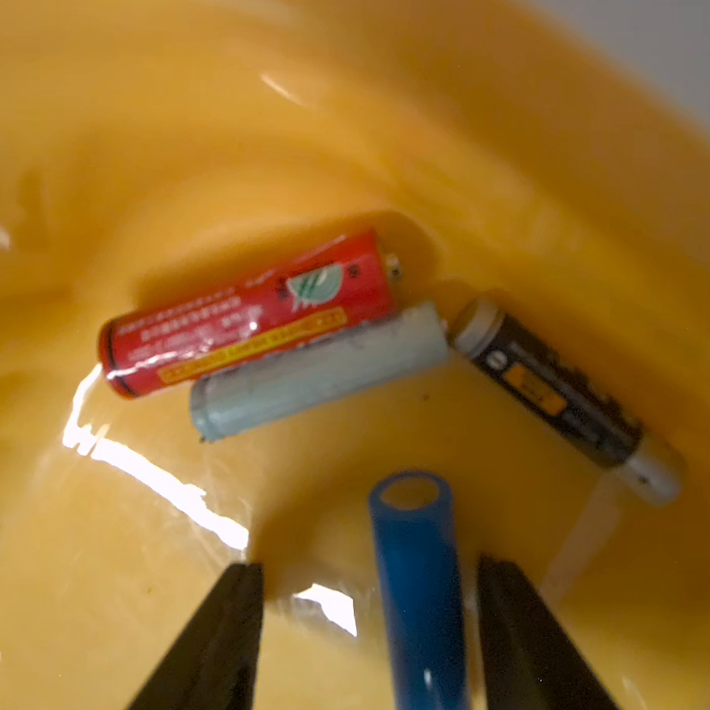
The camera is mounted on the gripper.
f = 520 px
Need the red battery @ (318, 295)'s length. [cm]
approximately 4.7 cm

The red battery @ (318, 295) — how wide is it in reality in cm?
approximately 1.1 cm

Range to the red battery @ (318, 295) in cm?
approximately 7.9 cm

